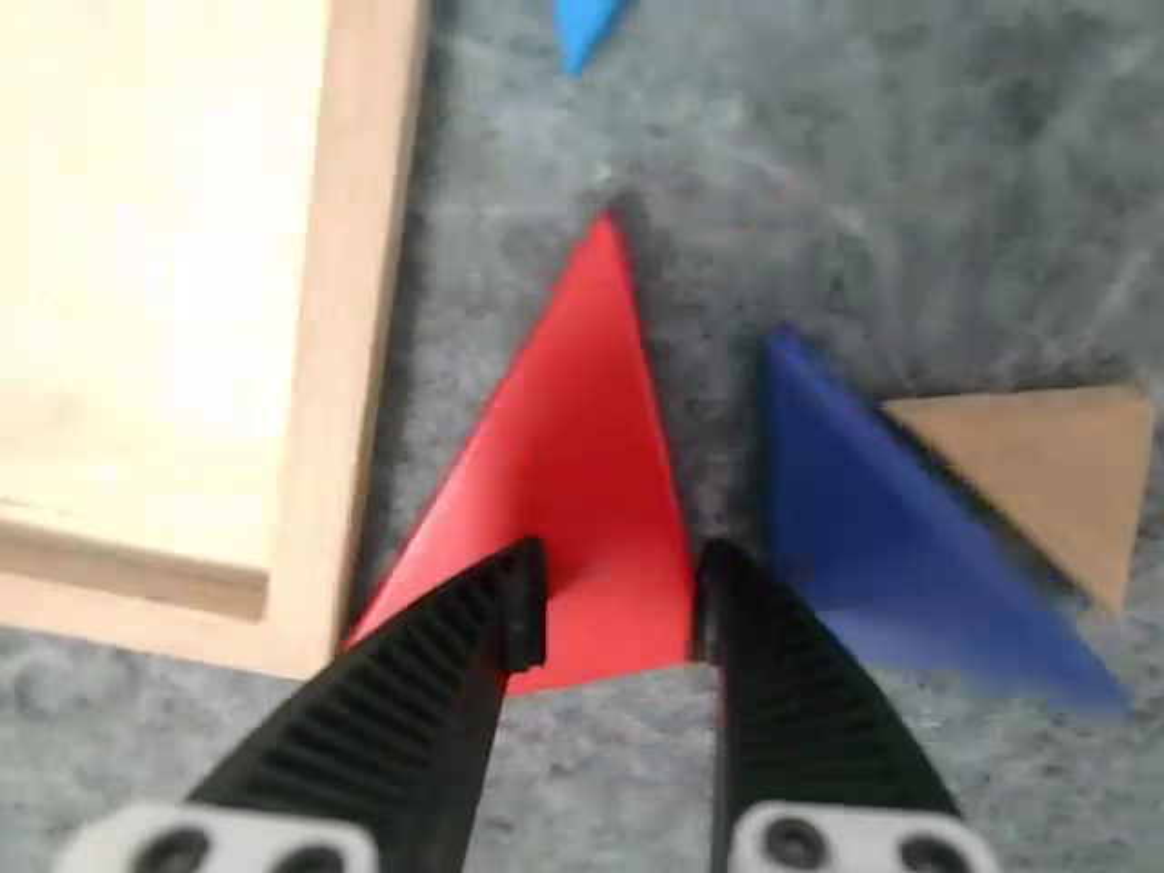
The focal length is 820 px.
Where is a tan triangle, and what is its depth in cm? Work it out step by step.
Location: (1048, 464)
Endpoints: (997, 512), (1116, 384)
Size in pixels = sqrt((1116 - 997)^2 + (512 - 384)^2) = 175 px
Actual size ≈ 2.4 cm
Depth = focal length * actual size / size in pixels = 820 * 2.4 / 175 = 11.2 cm
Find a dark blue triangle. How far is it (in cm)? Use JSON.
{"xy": [892, 544], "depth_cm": 10.4}
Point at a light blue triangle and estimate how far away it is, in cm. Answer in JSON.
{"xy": [586, 28], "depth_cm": 9.3}
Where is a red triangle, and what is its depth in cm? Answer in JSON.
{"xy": [573, 457], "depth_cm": 11.6}
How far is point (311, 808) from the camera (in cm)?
7.7
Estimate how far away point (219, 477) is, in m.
0.123
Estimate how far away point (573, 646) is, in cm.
12.9
